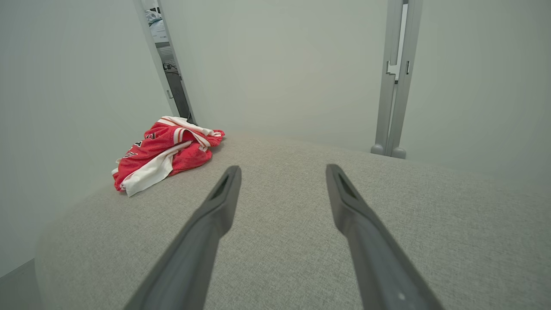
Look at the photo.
- depth of the point at x=442, y=133: 23.1 inches.
- depth of the point at x=243, y=59: 33.6 inches.
- depth of the point at x=493, y=295: 6.7 inches.
- depth of the point at x=155, y=61: 32.7 inches.
- depth of the point at x=422, y=33: 20.5 inches.
- depth of the point at x=408, y=87: 23.1 inches.
- the point at x=388, y=16 depth (from camera): 21.4 inches.
